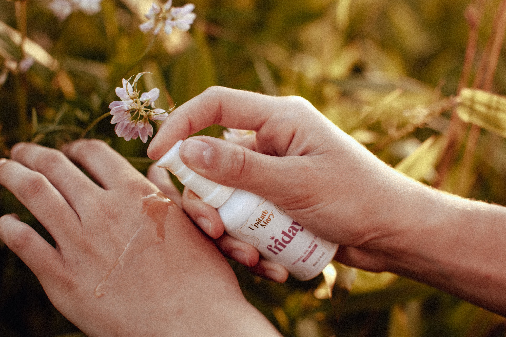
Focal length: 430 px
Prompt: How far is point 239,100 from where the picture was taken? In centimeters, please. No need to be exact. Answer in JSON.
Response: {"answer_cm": 23}

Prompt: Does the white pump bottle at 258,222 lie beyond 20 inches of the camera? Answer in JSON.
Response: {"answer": false}

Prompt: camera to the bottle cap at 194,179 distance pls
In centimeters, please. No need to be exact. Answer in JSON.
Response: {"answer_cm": 22}

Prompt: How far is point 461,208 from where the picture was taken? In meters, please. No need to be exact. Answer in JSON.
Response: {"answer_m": 0.25}

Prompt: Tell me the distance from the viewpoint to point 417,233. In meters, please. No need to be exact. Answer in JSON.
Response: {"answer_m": 0.24}

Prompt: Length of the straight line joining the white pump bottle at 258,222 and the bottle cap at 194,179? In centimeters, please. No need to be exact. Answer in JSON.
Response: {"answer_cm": 4}

